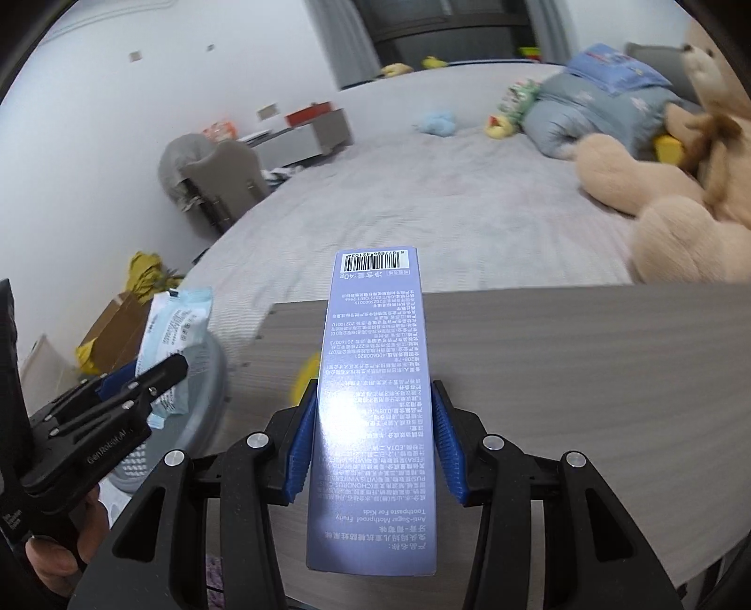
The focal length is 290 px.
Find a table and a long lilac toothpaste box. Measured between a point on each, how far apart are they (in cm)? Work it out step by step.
Table: at (587, 376), depth ≈ 18.7 cm
Long lilac toothpaste box: at (376, 399), depth ≈ 10.3 cm
Difference in the image plane ≈ 17.5 cm
Depth difference = 18.7 - 10.3 = 8.4 cm
Distance = sqrt(difference in the image plane^2 + depth difference^2) = sqrt(17.5^2 + 8.4^2) = 19.4 cm
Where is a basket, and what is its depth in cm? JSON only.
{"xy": [207, 404], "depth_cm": 25.4}
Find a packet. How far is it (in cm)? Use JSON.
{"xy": [176, 338], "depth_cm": 16.4}
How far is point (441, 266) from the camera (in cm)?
50.2
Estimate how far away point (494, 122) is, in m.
1.084
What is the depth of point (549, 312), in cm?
24.5
